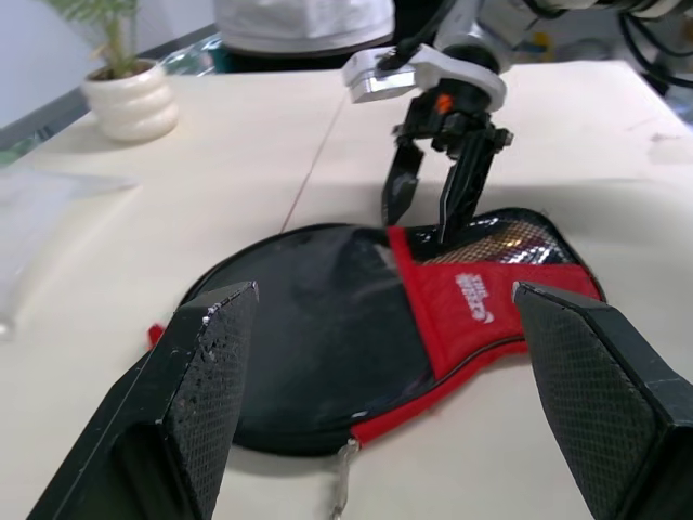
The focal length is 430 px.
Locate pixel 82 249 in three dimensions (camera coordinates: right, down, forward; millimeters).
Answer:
(-229, -12, 372)

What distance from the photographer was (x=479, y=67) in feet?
0.964

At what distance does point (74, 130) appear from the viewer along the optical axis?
59.5 cm

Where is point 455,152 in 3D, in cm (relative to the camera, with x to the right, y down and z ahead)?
(8.2, -8.3, 31.7)

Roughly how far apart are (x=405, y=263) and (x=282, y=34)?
70.4cm

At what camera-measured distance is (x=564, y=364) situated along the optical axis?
0.263 ft

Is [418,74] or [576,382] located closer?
[576,382]

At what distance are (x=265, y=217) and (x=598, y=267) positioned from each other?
27.0 cm

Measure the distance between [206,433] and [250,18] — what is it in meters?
0.916

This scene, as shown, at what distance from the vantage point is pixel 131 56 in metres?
0.530

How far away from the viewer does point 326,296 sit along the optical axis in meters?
0.293

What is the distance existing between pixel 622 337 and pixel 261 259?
0.917ft

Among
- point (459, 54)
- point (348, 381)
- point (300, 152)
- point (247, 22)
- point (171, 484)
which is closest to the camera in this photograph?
point (171, 484)

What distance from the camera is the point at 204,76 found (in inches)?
30.55

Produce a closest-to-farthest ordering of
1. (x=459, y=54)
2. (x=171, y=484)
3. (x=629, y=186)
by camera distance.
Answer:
(x=171, y=484) < (x=459, y=54) < (x=629, y=186)

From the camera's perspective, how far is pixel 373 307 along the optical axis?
0.281 meters

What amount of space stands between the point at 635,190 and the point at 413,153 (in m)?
0.204

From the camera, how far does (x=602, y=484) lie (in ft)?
0.226

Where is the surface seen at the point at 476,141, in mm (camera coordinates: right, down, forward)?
(89, -83, 287)

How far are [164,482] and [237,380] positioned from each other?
0.026 meters

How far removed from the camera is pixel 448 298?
26.7 cm

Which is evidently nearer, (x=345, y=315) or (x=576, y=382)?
(x=576, y=382)

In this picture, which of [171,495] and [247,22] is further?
[247,22]
